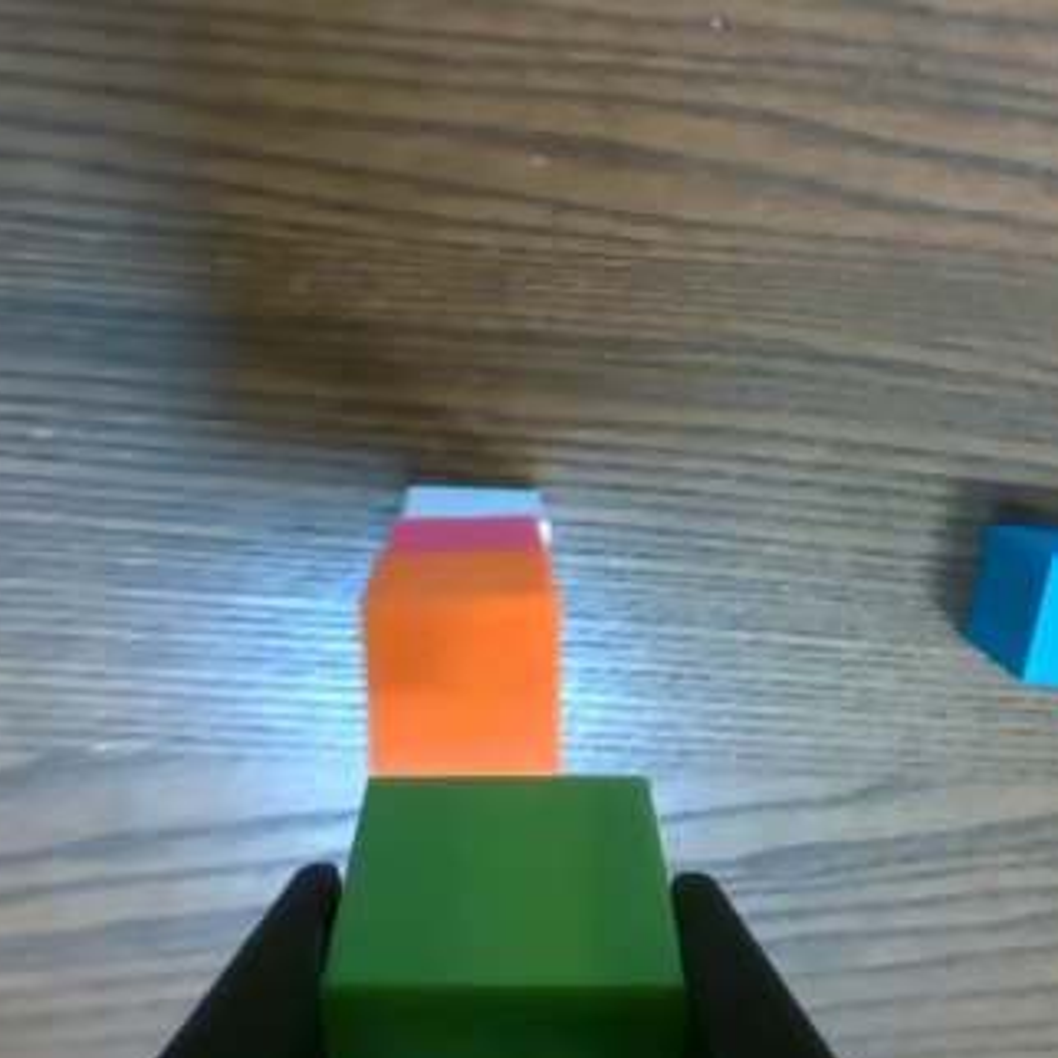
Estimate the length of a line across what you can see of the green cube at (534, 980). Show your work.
Physical span ≈ 2.4 cm
Edges: (323, 980), (681, 980)
Apparent span = 681 − 323 = 358 px
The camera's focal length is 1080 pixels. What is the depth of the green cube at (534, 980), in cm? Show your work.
Distance = focal length × physical span / apparent span = 1080 × 2.4 / 358 = 7.2 cm
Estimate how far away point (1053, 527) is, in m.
0.221
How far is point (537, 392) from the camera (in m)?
0.207
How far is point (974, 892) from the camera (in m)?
0.246
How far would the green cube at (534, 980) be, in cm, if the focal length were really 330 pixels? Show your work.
Distance = focal length × physical span / apparent span = 330 × 2.4 / 358 = 2.2 cm
